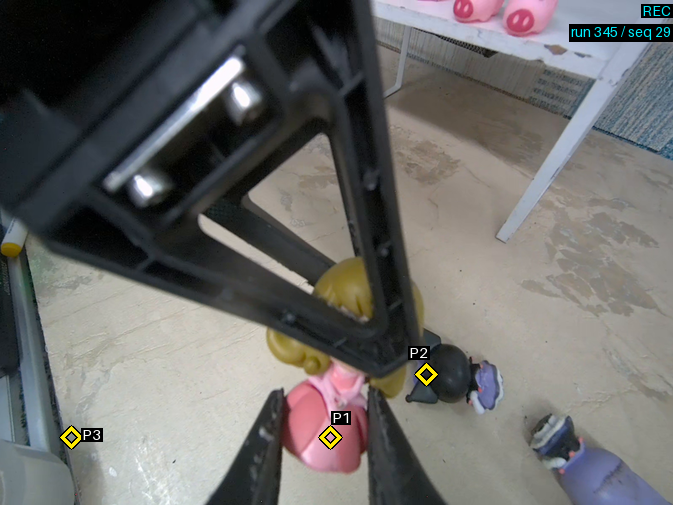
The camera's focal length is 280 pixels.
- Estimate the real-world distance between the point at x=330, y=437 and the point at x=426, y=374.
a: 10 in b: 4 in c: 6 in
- c: 6 in
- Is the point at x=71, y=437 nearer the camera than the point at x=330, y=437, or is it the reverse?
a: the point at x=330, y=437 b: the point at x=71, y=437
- a: the point at x=330, y=437
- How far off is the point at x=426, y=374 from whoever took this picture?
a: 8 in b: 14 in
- a: 8 in
